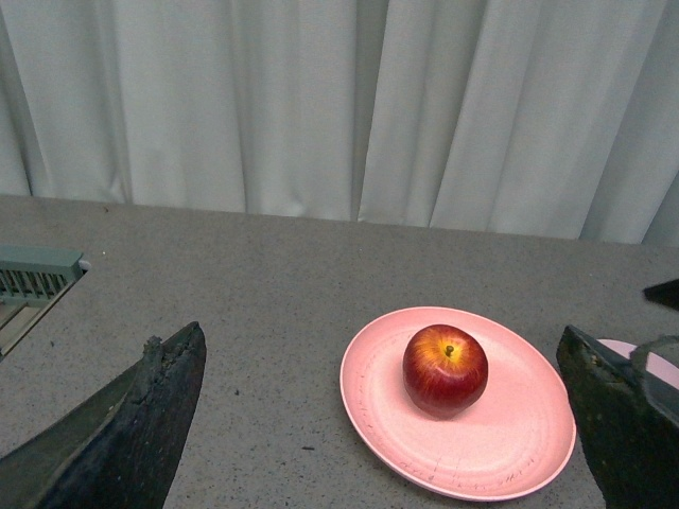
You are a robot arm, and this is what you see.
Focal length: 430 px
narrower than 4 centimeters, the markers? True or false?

I don't see the markers anywhere in the frame.

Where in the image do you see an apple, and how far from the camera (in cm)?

(446, 369), 38 centimeters

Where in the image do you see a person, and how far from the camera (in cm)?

I can't answer that: there isn't a person in the photo.

